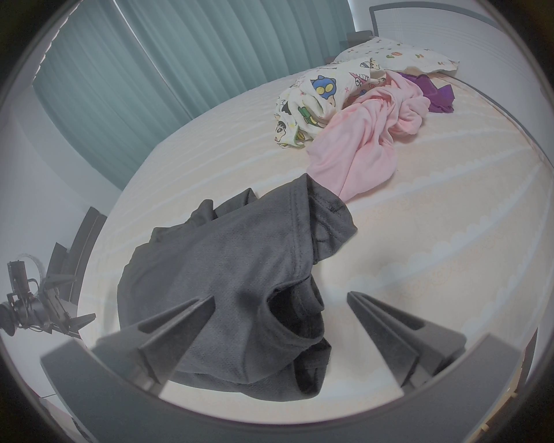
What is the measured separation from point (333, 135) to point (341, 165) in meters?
0.044

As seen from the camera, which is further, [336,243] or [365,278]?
[336,243]

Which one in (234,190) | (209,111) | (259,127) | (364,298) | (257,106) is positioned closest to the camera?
(364,298)

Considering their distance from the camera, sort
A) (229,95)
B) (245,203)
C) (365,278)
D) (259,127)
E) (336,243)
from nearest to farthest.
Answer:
1. (365,278)
2. (336,243)
3. (245,203)
4. (259,127)
5. (229,95)

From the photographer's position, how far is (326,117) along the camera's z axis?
177 millimetres

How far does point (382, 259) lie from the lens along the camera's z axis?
0.111 metres

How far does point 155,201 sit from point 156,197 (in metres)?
0.025

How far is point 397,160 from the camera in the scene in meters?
0.132

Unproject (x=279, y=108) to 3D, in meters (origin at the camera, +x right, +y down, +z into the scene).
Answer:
(0.005, -0.234, 0.265)

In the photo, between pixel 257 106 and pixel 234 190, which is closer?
pixel 234 190

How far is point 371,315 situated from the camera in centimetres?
6.0

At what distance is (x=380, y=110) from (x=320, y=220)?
15.7 cm

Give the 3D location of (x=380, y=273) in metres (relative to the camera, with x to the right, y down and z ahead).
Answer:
(0.086, 0.043, 0.106)

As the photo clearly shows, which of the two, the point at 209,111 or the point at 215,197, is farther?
the point at 209,111

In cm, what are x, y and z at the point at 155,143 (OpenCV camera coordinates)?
(-135.0, -87.9, 126.5)

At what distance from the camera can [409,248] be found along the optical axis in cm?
10.6

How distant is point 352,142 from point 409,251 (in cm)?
11.5

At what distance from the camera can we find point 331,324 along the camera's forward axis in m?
0.100

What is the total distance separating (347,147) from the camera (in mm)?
129

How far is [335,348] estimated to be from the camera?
8.8cm

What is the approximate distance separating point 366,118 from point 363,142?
2.9 cm

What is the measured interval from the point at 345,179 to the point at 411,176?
0.096 meters

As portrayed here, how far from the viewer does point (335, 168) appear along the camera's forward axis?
137mm
